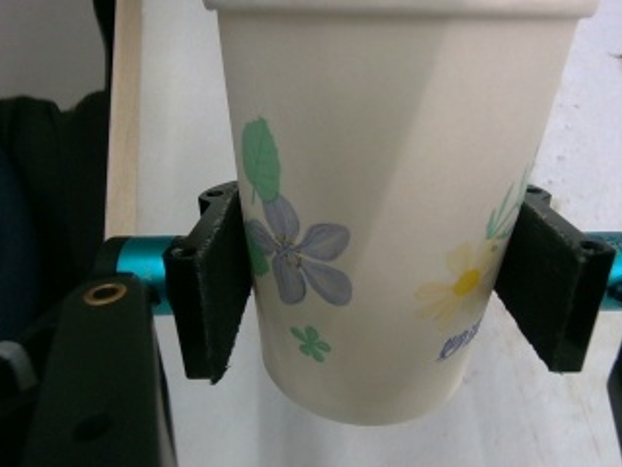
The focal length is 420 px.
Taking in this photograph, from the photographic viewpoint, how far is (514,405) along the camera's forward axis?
15.4cm

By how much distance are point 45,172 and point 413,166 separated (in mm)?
303

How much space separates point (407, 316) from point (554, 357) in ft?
0.099

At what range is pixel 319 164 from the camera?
0.068 m

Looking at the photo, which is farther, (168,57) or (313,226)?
(168,57)

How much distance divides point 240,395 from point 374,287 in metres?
0.095

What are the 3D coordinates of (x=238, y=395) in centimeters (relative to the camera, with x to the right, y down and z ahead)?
(-2.6, 5.8, 15.1)

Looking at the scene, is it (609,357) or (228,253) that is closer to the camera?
(228,253)

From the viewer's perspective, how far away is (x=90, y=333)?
0.205ft

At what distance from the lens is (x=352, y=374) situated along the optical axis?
0.293ft

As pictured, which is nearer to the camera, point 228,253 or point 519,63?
point 519,63

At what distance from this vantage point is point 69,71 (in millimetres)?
956

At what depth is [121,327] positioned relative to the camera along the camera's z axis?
64 millimetres

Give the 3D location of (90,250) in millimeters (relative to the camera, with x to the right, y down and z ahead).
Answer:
(-138, 10, 272)

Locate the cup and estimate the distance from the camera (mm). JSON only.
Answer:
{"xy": [391, 195], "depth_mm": 68}

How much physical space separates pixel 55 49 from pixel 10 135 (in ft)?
2.742

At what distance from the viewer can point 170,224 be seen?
0.569 ft

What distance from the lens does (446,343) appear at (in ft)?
0.290
